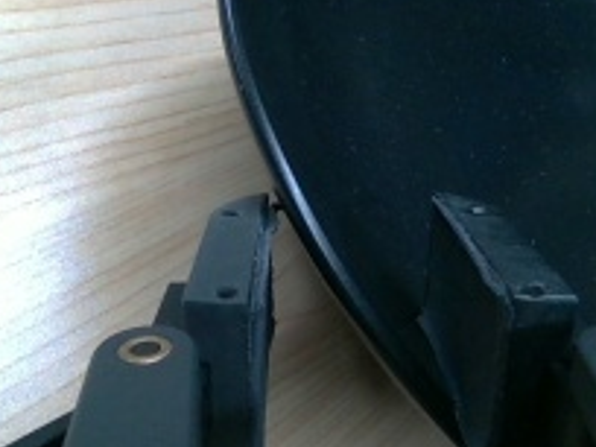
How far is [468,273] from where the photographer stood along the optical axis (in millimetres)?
87

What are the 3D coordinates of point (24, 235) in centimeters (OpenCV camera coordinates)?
(-6.1, 0.3, 14.1)

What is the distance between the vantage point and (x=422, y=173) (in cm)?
17.0

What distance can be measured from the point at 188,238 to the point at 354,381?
0.056 meters

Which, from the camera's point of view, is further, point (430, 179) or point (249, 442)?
point (430, 179)

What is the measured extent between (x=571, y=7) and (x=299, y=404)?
0.543 feet

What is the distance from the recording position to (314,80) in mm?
157

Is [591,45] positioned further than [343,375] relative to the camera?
Yes

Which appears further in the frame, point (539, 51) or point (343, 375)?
point (539, 51)

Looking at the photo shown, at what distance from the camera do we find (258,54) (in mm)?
121

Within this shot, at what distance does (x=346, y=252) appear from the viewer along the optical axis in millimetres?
106

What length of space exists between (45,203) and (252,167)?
0.059m

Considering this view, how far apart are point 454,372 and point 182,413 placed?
0.047 metres

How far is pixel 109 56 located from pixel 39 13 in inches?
0.85

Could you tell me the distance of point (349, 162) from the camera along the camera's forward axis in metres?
0.152

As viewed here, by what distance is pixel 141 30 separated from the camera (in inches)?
7.32

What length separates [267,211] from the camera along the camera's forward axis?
4.14 inches

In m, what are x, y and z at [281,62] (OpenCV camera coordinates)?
(-0.004, -0.036, 0.140)

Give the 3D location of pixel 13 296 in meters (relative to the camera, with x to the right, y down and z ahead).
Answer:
(-0.060, 0.015, 0.133)

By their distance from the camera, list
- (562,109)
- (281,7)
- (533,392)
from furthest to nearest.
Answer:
(562,109), (281,7), (533,392)

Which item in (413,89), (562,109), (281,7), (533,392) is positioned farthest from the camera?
(562,109)

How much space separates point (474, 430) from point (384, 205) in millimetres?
75

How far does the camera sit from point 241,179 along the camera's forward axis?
0.582 ft
